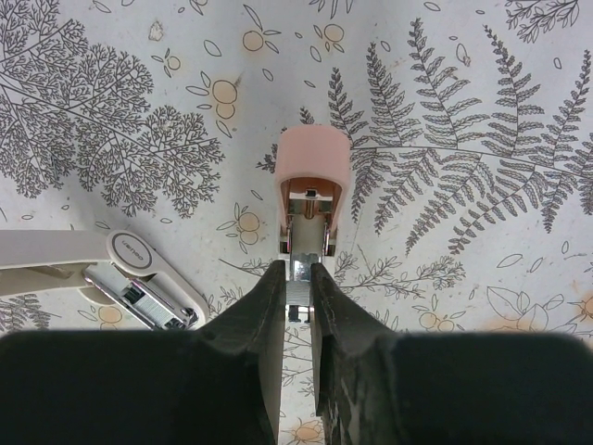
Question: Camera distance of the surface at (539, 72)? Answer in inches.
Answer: Around 5.9 inches.

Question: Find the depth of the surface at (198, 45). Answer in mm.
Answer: Close to 153 millimetres.

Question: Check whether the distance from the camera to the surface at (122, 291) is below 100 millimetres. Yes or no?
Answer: No.

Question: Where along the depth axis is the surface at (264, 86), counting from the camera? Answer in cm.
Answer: Around 15.7 centimetres.

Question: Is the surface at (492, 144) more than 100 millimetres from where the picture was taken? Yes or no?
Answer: Yes.

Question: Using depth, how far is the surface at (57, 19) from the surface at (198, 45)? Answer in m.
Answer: Somewhere around 0.060 metres.

